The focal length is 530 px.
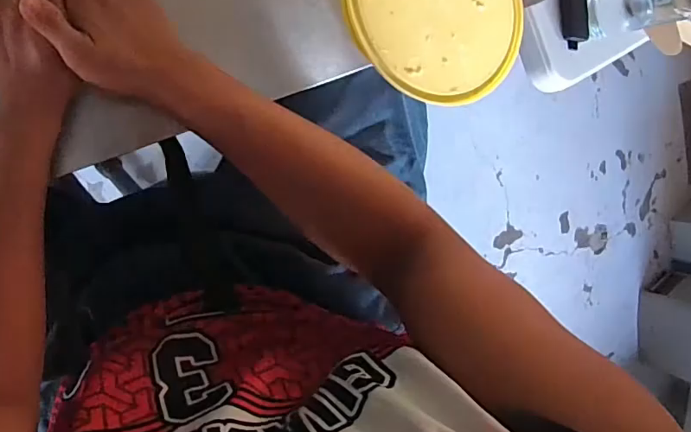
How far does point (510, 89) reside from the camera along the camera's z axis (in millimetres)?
1514

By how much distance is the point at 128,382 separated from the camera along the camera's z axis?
0.360 metres

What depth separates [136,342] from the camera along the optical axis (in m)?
0.420

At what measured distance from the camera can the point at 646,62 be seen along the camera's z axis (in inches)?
69.63

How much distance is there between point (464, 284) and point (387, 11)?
25.0 cm

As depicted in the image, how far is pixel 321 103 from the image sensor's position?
0.523 m

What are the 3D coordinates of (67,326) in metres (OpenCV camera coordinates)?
(-0.245, 0.111, 0.432)

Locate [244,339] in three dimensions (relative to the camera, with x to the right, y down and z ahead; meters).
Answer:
(-0.077, 0.102, 0.420)

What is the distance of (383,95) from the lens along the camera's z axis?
0.525 metres

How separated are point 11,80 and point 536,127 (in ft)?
4.949

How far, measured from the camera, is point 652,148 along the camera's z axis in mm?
1837

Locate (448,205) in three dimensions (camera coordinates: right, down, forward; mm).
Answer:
(300, -24, 1531)

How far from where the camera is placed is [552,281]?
5.516 feet

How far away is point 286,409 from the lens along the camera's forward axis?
35.8 centimetres
